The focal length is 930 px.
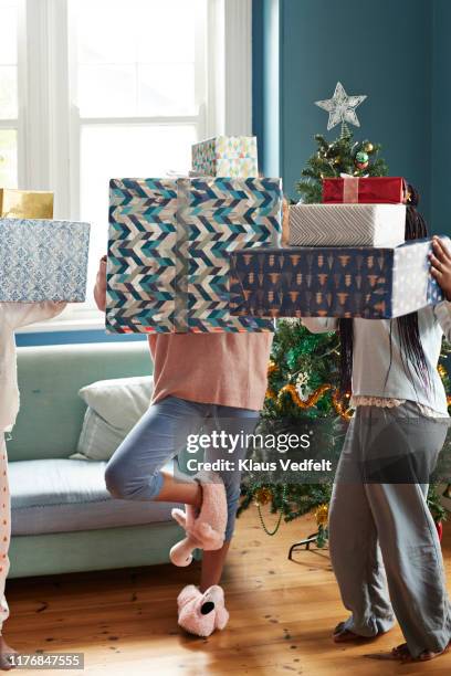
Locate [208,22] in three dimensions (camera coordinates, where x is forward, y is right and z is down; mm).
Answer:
(4547, -83, -1537)

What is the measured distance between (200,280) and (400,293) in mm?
289

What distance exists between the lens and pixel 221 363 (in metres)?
2.75

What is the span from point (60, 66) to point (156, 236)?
332 centimetres

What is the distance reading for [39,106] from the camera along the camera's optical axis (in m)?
4.36

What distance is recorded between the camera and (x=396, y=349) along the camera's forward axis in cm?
251

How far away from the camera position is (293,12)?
426 cm

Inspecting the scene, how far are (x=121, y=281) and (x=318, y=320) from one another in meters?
0.94

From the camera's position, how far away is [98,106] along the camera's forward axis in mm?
4508

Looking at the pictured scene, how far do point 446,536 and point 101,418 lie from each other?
1568 millimetres

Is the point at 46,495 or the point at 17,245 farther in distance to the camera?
the point at 46,495

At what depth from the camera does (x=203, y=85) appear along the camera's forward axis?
4.61 metres

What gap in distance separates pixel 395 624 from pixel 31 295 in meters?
1.90

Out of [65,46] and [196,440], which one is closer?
[196,440]

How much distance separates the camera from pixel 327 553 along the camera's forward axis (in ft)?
12.5

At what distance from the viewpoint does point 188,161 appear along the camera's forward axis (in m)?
4.66

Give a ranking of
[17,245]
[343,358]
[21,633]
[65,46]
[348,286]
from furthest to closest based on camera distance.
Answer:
1. [65,46]
2. [21,633]
3. [343,358]
4. [17,245]
5. [348,286]

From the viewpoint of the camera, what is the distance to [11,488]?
3.30m

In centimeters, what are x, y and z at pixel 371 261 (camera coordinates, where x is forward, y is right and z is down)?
(116, 18, -10)

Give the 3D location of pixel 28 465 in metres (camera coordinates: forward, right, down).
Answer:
(3.62, -0.76, 0.49)

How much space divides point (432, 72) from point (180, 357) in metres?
2.40

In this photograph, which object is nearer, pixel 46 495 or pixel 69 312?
pixel 46 495

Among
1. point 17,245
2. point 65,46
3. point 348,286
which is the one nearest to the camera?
point 348,286
